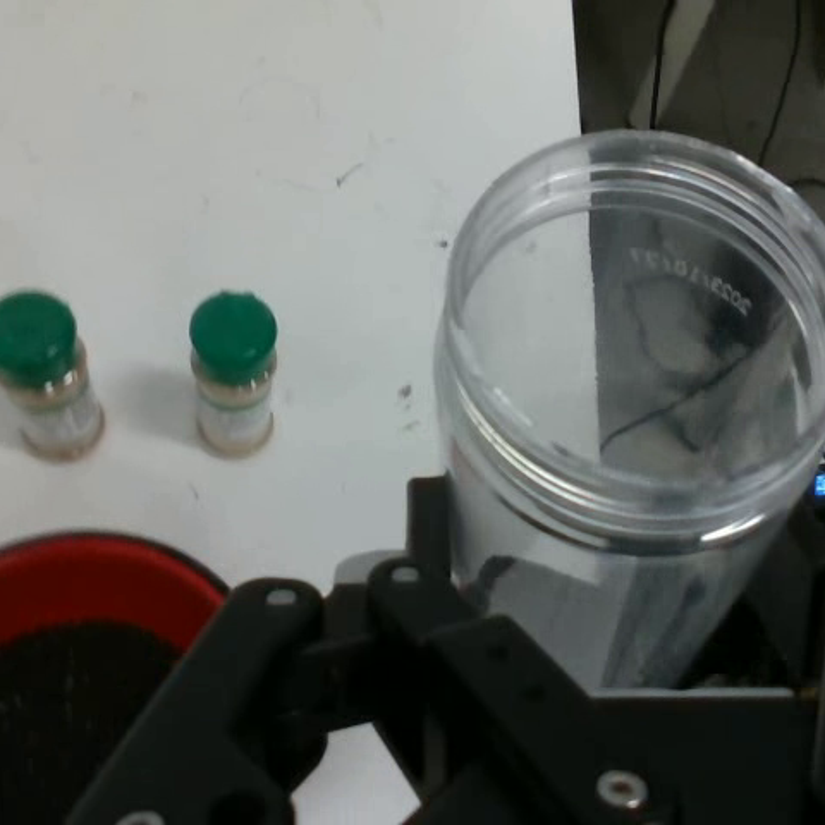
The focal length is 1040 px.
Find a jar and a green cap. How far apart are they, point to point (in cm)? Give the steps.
Jar: pixel (30, 342), depth ≈ 41.7 cm
Green cap: pixel (232, 327), depth ≈ 43.4 cm
Offset across the image ≈ 7.7 cm
Depth offset = 43.4 - 41.7 = 1.7 cm
Total distance = √(offset across the image² + depth offset²) = √(7.7² + 1.7²) = 7.9 cm
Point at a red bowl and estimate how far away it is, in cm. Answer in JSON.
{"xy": [88, 576], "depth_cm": 43.8}
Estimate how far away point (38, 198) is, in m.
0.564
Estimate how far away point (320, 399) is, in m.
0.540
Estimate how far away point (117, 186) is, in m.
0.576
